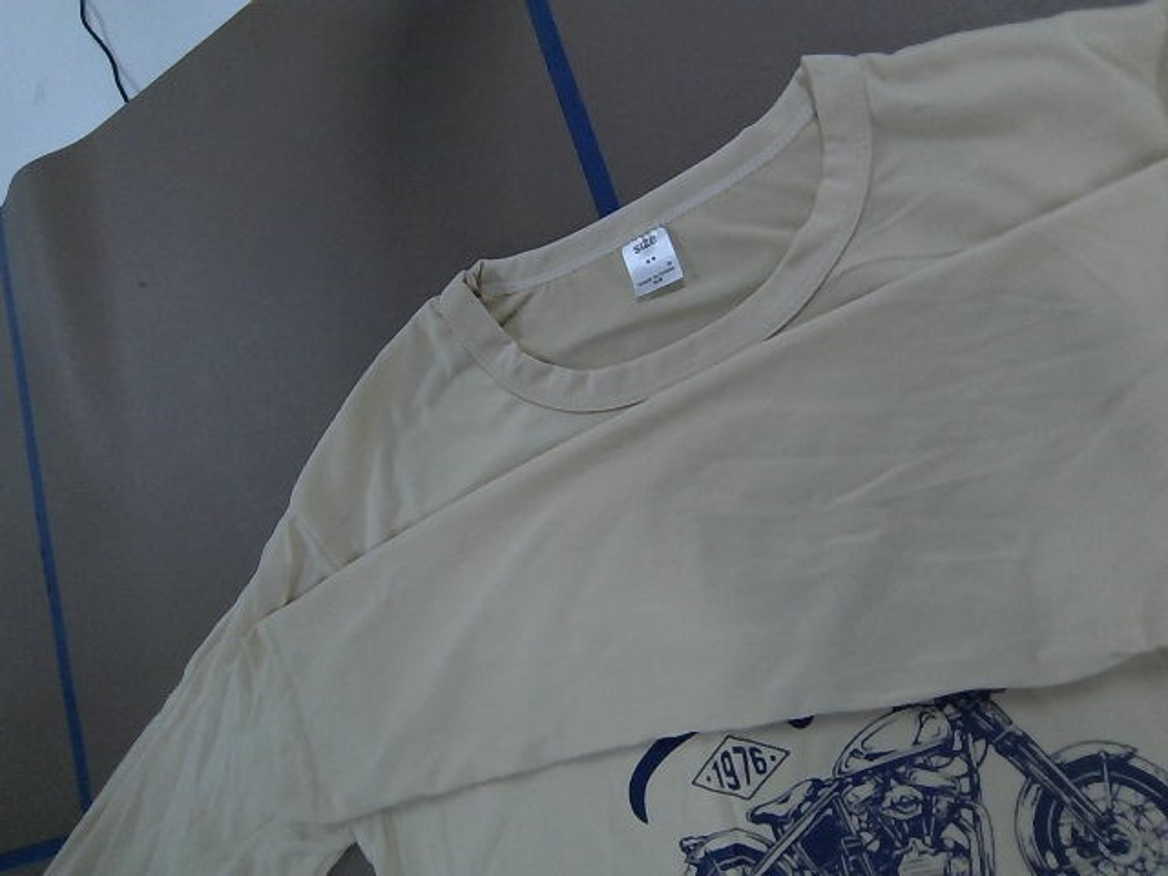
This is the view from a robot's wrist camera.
Can I get the width of the white neck label @ (x=656, y=261), in mm? Reply in plain English. -> It measures about 20 mm.
I'd like the distance from the camera to the white neck label @ (x=656, y=261). Use mm. Reply in plain English. -> 342 mm, roughly.
